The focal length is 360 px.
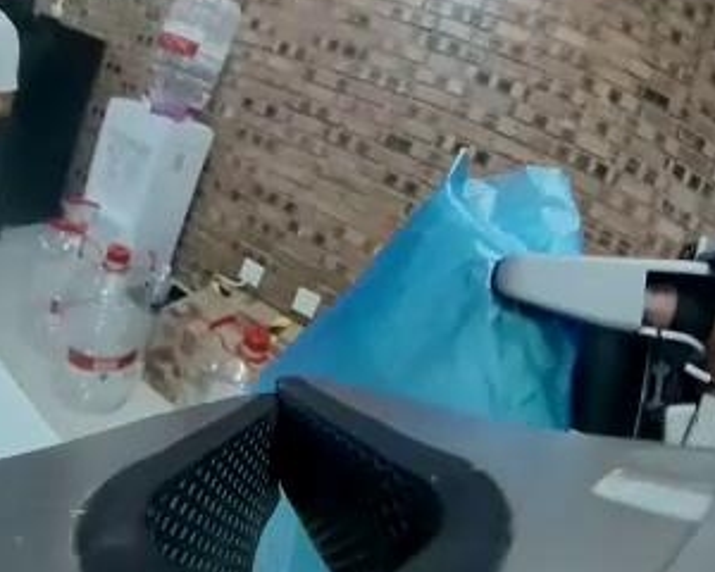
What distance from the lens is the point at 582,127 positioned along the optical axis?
1.005m

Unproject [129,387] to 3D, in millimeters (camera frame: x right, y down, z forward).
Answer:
(-670, 345, 975)

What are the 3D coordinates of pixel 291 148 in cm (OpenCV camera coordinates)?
(-22.0, -47.9, 118.6)

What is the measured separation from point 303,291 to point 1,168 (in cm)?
120.4

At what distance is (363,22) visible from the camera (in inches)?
39.90

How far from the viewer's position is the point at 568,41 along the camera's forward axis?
3.054 ft

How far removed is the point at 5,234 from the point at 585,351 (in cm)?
200.2

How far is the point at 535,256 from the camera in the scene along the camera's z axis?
0.602ft

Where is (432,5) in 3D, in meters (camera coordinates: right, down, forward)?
(0.293, -0.879, 0.962)

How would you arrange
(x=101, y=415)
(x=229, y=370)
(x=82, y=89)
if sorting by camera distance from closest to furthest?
(x=229, y=370), (x=101, y=415), (x=82, y=89)

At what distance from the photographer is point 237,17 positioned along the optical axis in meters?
0.943

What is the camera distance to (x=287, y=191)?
4.051 feet

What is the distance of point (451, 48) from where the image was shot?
999 mm

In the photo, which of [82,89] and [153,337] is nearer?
[153,337]

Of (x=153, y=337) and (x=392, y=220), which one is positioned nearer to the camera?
(x=153, y=337)

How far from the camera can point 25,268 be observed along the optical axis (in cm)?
111.2

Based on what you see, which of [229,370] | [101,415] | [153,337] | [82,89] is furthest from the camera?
[82,89]

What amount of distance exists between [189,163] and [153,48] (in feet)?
2.175

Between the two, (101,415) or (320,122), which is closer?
(101,415)

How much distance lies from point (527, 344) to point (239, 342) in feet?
2.355

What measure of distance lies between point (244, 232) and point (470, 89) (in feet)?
3.095

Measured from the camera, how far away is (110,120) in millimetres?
919

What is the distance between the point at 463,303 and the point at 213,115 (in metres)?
1.343
